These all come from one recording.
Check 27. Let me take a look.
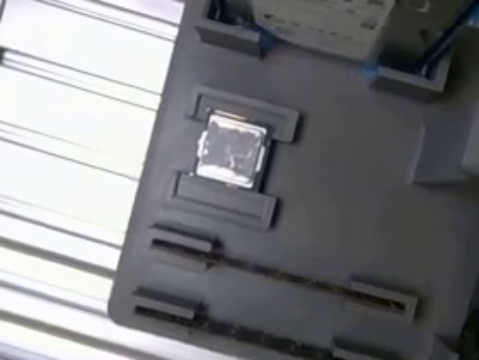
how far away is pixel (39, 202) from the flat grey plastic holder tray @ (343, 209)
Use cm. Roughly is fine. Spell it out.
Seventeen centimetres.
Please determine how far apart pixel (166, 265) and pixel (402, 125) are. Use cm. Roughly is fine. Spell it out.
Fifteen centimetres.
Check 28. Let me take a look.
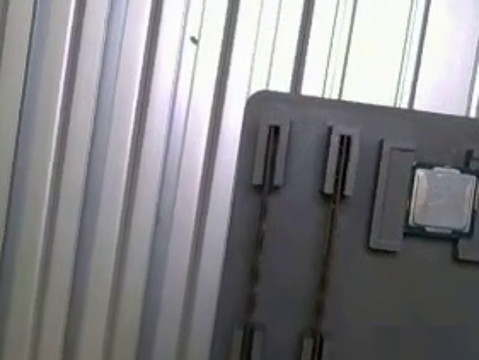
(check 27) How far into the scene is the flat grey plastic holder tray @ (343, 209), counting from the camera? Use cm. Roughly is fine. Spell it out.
Thirty-six centimetres.
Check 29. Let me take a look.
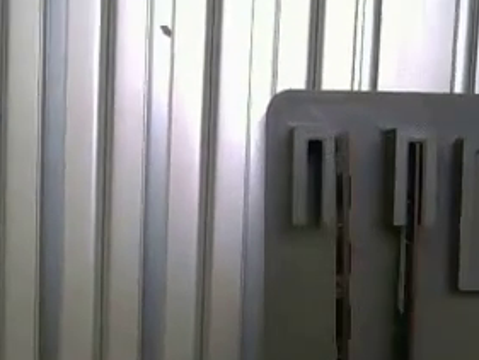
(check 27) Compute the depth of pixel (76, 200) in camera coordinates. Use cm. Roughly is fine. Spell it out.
Thirty-eight centimetres.
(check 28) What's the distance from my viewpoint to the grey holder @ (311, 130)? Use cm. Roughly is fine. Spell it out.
Thirty-five centimetres.
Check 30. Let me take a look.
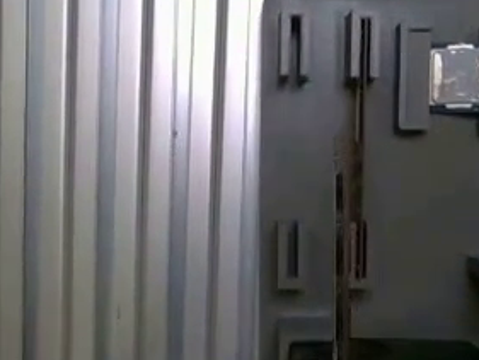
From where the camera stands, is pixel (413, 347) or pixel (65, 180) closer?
Pixel (413, 347).
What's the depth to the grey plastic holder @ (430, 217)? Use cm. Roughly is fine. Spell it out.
Thirty-six centimetres.
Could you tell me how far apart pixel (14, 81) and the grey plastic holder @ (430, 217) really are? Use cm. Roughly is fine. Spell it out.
Twenty-four centimetres.
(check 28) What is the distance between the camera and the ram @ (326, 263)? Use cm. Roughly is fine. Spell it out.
Thirty-five centimetres.
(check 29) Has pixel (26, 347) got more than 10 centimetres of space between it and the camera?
Yes.
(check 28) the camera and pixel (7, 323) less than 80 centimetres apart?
Yes.
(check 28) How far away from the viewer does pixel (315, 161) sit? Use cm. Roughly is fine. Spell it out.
Thirty-five centimetres.
